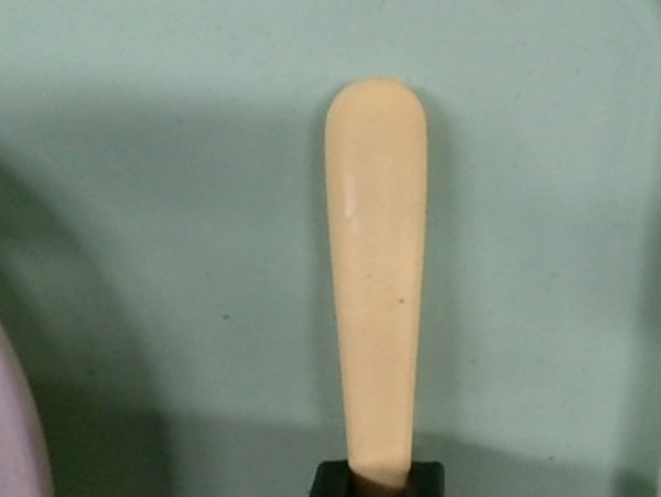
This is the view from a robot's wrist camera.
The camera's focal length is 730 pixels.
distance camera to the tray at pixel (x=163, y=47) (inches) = 6.5
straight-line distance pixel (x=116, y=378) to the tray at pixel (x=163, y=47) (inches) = 3.0
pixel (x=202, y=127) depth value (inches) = 6.5
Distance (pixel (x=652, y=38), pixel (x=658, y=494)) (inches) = 3.9
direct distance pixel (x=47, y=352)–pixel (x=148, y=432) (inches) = 1.2
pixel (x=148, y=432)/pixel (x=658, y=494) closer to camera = pixel (x=658, y=494)
